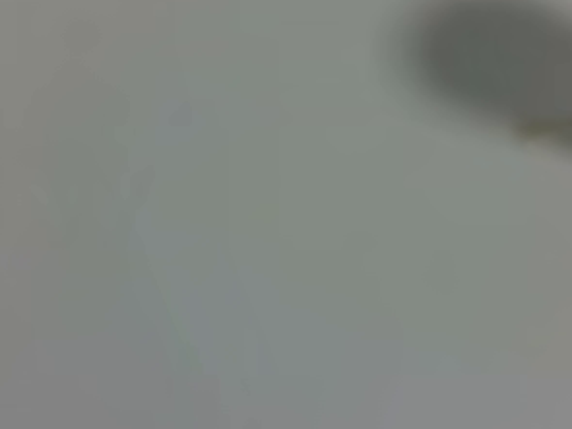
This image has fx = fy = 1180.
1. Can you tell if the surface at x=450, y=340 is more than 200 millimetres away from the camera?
Yes.
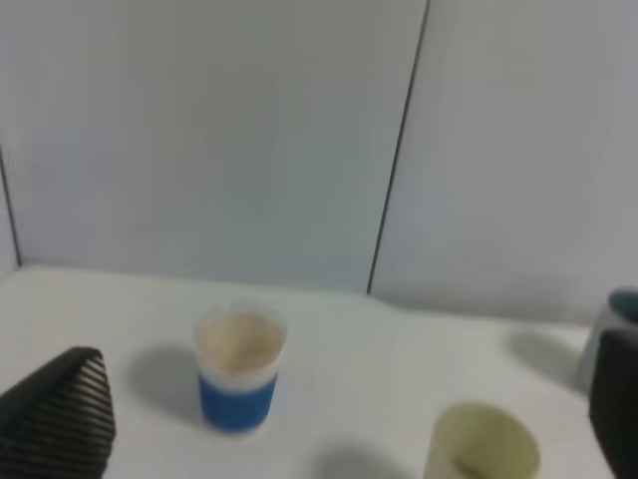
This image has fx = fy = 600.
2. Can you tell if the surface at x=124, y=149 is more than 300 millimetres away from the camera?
Yes.
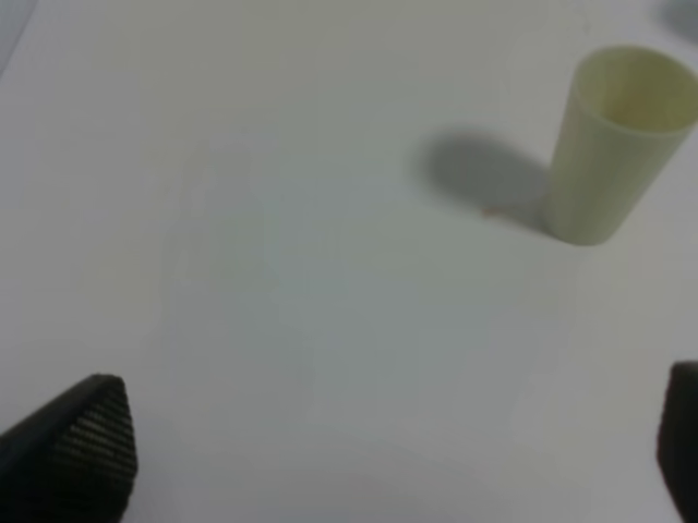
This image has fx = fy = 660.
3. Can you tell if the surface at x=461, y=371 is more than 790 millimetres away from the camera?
No.
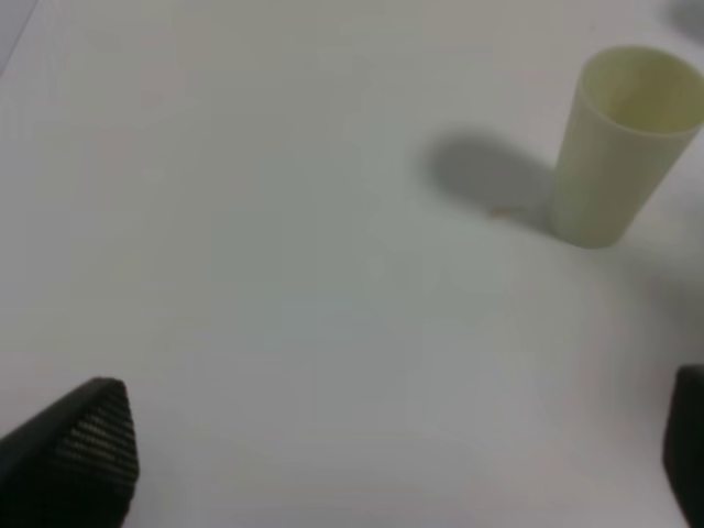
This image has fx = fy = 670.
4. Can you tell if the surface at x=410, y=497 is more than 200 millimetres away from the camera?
Yes.
